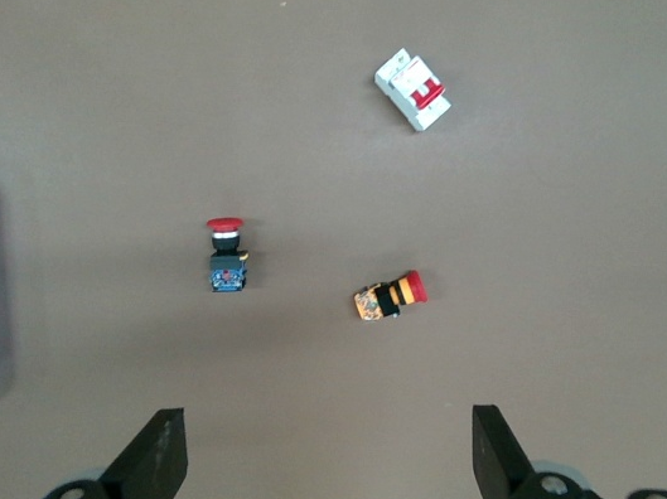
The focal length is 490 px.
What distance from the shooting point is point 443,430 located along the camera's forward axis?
0.588m

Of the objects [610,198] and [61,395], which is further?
[61,395]

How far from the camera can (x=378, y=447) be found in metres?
0.591

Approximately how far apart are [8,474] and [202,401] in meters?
0.245

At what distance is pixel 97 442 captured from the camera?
592mm

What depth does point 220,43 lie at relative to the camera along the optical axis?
0.524m

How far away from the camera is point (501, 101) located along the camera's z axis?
0.530 m

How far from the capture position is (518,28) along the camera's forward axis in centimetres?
51.8

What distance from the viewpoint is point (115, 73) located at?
53.0 centimetres

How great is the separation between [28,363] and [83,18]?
0.390 meters

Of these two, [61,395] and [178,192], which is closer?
[178,192]

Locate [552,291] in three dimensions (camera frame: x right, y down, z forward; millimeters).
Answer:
(259, 50, 561)

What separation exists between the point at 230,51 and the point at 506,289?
40.9 cm

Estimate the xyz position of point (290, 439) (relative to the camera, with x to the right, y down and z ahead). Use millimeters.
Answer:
(-51, 226, 590)

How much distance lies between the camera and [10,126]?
539mm

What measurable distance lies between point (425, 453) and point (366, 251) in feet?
0.850

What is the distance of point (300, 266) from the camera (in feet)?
1.835

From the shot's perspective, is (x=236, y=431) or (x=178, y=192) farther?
(x=236, y=431)

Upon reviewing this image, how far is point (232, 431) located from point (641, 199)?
552mm

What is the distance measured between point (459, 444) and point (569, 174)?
1.138 feet

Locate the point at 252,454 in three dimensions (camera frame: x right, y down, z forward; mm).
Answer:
(-96, 245, 593)
